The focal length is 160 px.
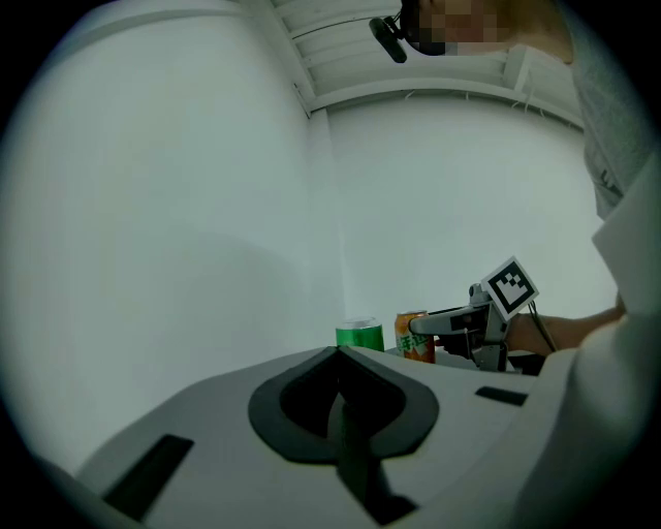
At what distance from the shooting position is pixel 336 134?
90.3 centimetres

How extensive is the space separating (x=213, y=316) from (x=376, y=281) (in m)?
0.559

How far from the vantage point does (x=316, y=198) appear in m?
0.748

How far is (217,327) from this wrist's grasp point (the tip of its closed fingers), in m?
0.268

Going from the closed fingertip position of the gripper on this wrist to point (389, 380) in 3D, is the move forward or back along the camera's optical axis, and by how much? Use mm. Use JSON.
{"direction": "back", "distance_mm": 56}

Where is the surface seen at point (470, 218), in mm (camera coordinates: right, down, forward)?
(653, -221, 574)

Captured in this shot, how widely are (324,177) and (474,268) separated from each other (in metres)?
0.849

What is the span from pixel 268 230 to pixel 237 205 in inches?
4.80

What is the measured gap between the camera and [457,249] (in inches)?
22.33

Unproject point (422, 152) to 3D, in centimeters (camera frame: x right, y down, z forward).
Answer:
(53.3, -66.0, 71.5)

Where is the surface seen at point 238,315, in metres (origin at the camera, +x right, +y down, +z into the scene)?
(-0.201, 0.108, 0.297)

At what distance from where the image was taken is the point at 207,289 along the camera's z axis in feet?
0.788

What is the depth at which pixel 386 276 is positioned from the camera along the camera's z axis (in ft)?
2.034

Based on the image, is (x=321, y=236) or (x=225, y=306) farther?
(x=321, y=236)

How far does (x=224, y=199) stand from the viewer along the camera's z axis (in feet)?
0.972

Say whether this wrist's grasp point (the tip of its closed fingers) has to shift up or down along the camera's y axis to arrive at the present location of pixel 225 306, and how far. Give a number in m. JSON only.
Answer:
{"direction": "down", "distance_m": 0.029}

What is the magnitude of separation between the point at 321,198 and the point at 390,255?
0.432 meters

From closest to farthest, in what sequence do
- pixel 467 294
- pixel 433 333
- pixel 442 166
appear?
pixel 433 333 → pixel 467 294 → pixel 442 166

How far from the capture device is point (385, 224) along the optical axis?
672mm

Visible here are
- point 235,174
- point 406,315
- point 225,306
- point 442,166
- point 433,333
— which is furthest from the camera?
point 442,166

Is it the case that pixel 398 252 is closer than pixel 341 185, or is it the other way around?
pixel 398 252

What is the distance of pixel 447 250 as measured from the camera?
0.578 m

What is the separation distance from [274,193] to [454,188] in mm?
847

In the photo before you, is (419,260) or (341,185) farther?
(341,185)

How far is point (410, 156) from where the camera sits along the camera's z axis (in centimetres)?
72.6

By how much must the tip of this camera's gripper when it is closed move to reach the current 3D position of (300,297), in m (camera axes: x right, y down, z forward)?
(-0.124, 0.063, 0.449)

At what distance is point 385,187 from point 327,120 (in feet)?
2.679
